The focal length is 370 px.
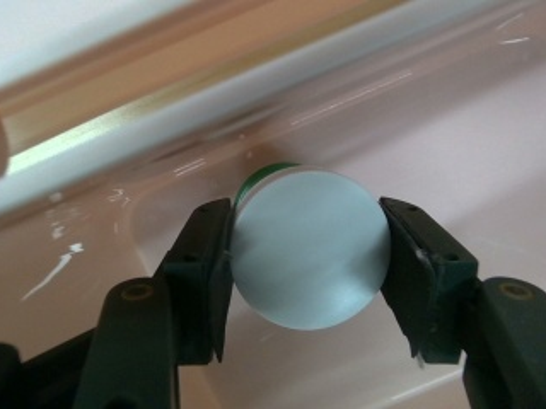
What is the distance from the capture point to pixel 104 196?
159 mm

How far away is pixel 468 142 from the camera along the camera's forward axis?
0.538ft

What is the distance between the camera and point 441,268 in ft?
0.238

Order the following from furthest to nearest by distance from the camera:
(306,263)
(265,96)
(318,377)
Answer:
(318,377) → (265,96) → (306,263)

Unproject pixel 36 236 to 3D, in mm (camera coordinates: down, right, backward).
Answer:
(14, -104, -162)

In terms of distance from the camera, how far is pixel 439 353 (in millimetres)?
78

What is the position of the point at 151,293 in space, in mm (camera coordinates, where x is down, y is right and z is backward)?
(17, -23, -69)

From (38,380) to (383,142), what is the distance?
0.476ft

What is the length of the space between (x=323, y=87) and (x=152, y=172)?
8.1 cm

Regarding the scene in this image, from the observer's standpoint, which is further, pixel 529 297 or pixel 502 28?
pixel 502 28

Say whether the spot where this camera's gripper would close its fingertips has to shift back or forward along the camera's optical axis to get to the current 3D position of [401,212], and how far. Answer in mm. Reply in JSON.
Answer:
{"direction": "back", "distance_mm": 19}

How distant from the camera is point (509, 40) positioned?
0.156 meters

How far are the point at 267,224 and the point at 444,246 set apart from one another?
0.040 m

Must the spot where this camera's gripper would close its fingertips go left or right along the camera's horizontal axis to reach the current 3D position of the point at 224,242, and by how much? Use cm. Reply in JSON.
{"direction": "left", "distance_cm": 2.0}

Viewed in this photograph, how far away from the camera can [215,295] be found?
0.079m

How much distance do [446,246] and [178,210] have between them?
115 mm

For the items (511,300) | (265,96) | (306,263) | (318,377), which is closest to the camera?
(511,300)

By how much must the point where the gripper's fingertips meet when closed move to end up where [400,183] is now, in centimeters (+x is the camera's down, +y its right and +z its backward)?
(-1.7, 4.8, -5.2)

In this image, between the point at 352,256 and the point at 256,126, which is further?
the point at 256,126

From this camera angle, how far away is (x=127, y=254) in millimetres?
165

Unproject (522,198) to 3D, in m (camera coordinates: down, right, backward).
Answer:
(-0.003, 0.115, -0.170)

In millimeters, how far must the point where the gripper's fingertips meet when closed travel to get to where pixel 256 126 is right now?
61

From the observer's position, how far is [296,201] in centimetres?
8.9

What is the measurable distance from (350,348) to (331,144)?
9.9 centimetres

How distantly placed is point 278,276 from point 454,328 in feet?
0.130

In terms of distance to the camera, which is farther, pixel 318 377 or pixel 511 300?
pixel 318 377

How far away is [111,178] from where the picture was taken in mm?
157
